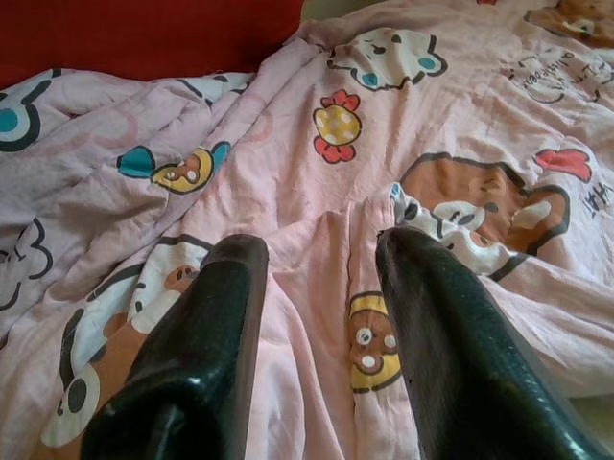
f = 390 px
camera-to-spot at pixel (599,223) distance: 40 cm.
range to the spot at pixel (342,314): 31 cm.
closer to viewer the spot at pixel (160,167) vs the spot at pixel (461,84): The spot at pixel (160,167).
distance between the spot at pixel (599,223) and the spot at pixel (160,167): 46 cm.
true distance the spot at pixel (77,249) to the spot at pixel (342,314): 26 cm.
